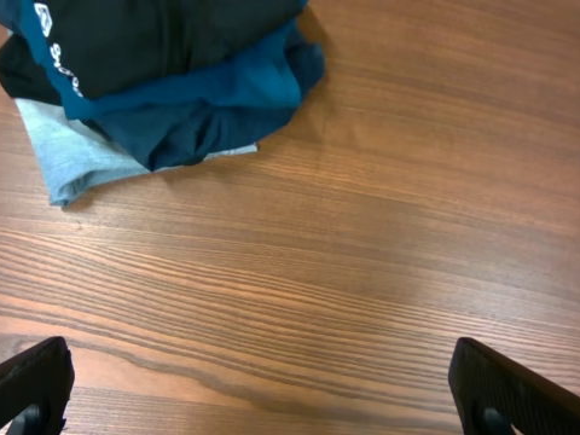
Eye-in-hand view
<question>Forward distance along the tool axis, fingertips to the cloth at pixel (82, 161)? No need to be exact.</question>
<answer>310 millimetres</answer>
<question>In 3D, how far are the fingertips from the dark fabric at pixel (131, 41)? No need to be exact.</question>
<answer>289 millimetres</answer>
<question>Which way, and how far, should the hand shift sideways to be centered on the cloth at pixel (82, 161)? No need to be exact.</question>
<answer>Left 184 millimetres</answer>
